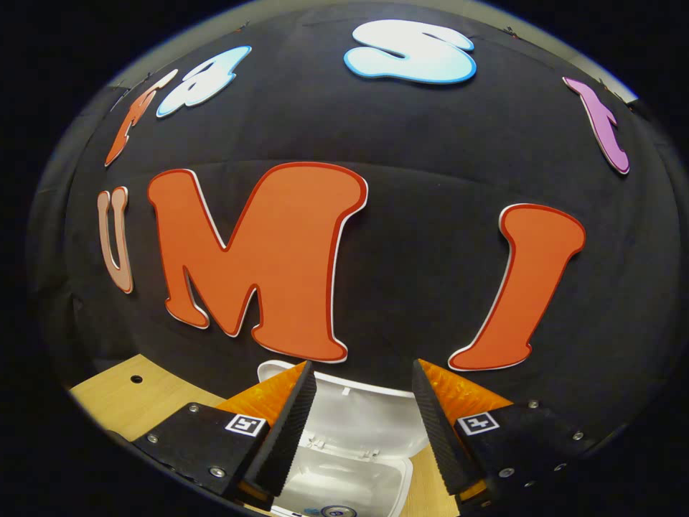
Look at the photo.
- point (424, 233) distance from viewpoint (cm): 22.8
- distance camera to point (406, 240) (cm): 23.3
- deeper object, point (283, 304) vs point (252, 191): point (283, 304)
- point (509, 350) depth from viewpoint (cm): 24.7
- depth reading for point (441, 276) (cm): 23.8
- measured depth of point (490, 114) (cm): 17.8
